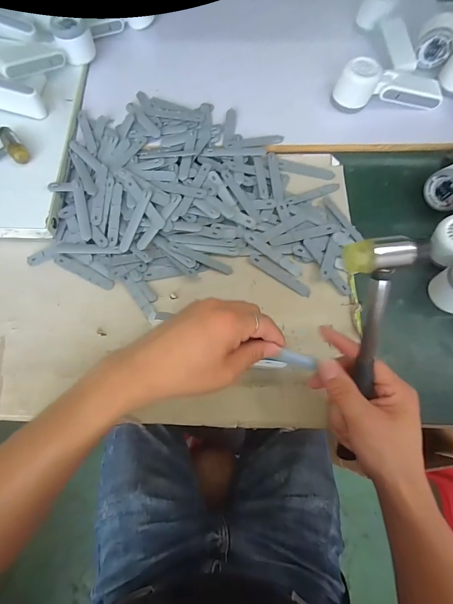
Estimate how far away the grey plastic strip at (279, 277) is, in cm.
42.8
